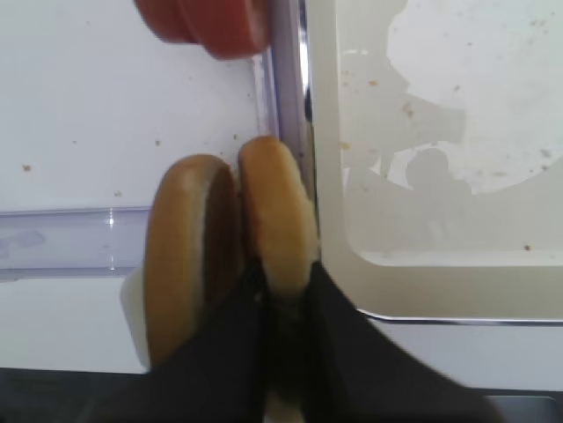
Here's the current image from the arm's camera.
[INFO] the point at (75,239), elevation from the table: 0.00 m
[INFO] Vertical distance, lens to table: 0.17 m
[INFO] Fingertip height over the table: 0.07 m
